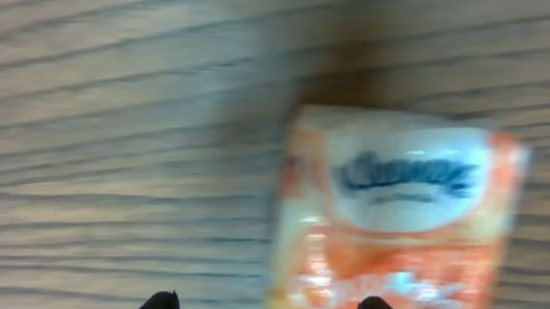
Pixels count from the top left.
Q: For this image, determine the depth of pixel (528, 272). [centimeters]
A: Pixel (528, 272) sits about 13.3 cm away.
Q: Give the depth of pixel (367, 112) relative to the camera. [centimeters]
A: Looks like 12.0 cm.
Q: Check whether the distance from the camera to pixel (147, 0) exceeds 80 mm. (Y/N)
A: Y
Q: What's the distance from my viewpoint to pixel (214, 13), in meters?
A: I'd say 0.117 m.
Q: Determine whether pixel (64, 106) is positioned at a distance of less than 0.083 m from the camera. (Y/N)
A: N
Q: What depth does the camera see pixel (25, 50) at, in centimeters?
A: About 12.4 cm.
